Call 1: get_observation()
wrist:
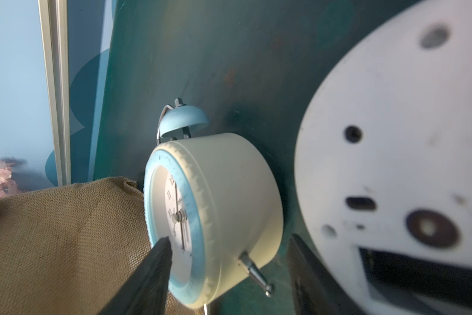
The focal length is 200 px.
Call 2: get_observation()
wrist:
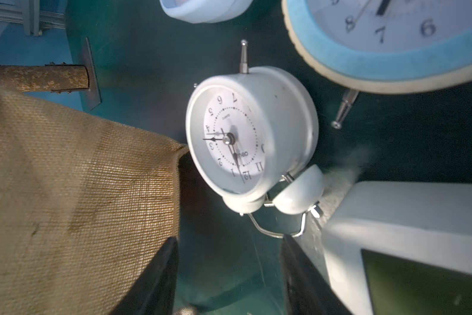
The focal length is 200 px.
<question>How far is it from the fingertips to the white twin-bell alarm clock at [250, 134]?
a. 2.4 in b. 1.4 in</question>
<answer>a. 2.4 in</answer>
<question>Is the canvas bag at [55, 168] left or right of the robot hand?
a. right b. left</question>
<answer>b. left</answer>
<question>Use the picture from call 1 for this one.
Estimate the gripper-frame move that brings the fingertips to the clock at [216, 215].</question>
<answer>0.1 in left; 0.8 in up; 0.2 in forward.</answer>
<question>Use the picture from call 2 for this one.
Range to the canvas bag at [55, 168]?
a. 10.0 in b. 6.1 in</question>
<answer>b. 6.1 in</answer>
